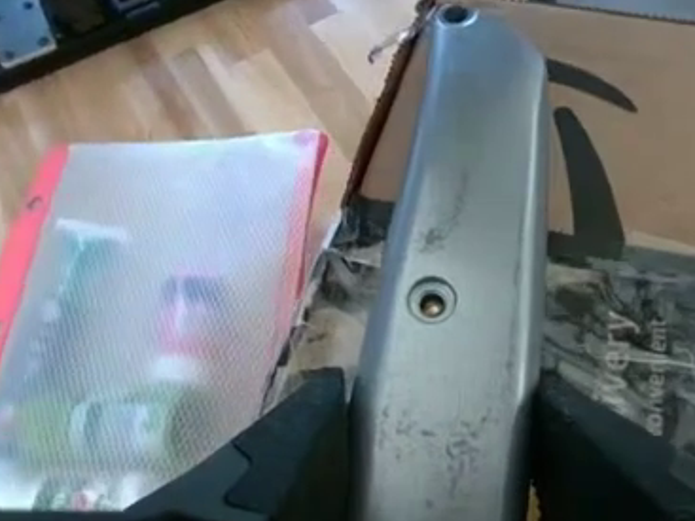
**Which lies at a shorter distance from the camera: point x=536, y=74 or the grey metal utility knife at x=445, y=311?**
grey metal utility knife at x=445, y=311

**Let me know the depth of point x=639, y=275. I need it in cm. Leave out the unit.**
12.7

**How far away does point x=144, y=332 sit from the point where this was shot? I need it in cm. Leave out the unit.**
41.1

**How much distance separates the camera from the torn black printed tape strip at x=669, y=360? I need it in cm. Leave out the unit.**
12.0

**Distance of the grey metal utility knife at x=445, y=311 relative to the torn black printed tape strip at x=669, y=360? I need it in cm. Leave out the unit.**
5.4

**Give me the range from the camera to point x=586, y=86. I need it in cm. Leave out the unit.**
15.0

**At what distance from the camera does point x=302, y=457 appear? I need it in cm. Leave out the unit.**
7.0

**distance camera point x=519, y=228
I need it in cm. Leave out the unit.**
10.6

